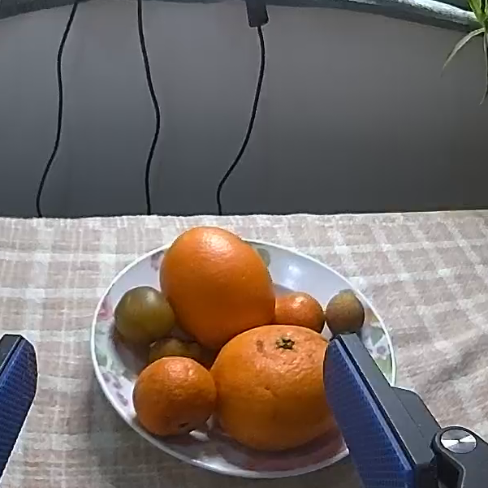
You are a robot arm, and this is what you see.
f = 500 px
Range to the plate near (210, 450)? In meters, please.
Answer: 0.224 m
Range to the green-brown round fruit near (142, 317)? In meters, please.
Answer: 0.272 m
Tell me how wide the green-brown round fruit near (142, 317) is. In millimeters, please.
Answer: 33 mm
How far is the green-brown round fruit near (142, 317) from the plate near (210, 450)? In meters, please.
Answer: 0.083 m
